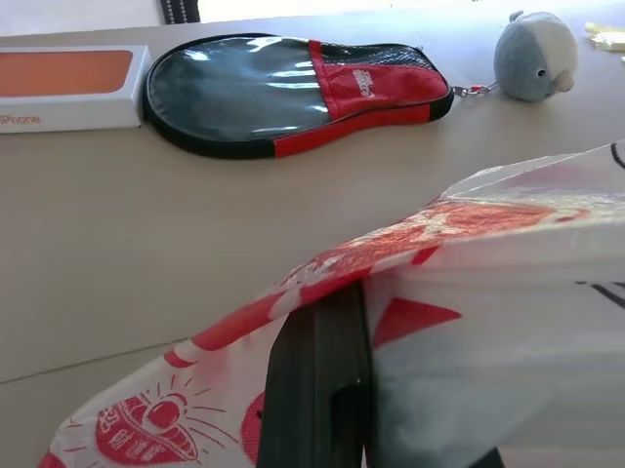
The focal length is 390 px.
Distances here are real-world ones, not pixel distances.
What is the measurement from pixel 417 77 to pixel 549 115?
5.31 inches

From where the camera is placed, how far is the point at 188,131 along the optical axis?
31.1cm

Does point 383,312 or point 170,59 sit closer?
point 383,312

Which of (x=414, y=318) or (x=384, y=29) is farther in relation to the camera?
(x=384, y=29)

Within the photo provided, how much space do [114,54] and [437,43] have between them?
348 mm

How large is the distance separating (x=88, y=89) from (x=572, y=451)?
37.8 centimetres

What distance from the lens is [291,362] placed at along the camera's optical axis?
0.208ft

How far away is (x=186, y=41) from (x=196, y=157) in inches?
6.71

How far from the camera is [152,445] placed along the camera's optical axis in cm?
14.6

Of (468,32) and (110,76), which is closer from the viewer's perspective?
(110,76)

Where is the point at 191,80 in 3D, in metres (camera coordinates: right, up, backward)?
(-0.107, 0.138, -0.344)

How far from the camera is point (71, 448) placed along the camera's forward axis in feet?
0.52

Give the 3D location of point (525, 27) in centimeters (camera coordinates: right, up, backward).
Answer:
(19.9, 19.4, -35.8)

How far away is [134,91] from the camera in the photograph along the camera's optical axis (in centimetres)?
32.2

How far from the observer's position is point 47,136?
1.056 ft

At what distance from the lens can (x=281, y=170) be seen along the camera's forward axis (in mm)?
311

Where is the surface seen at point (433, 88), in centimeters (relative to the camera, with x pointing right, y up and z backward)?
(11.4, 13.9, -36.7)

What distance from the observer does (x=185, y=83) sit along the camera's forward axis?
0.34m

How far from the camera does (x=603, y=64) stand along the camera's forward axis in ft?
1.46

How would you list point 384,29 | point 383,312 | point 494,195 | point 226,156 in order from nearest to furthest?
point 383,312 → point 494,195 → point 226,156 → point 384,29

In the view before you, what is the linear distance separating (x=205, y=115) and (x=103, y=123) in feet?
0.30

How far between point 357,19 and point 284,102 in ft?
0.71

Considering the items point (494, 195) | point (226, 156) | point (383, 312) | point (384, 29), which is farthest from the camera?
point (384, 29)
